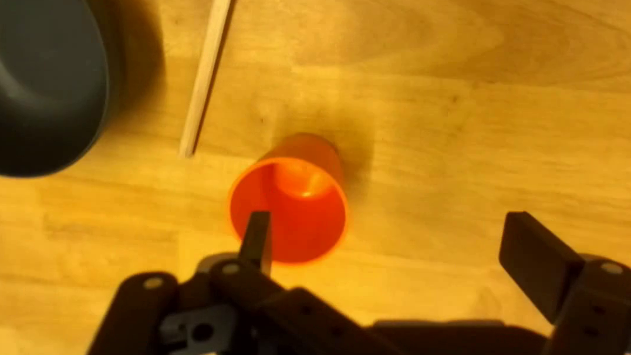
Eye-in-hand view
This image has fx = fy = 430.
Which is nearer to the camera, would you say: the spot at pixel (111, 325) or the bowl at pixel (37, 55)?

the spot at pixel (111, 325)

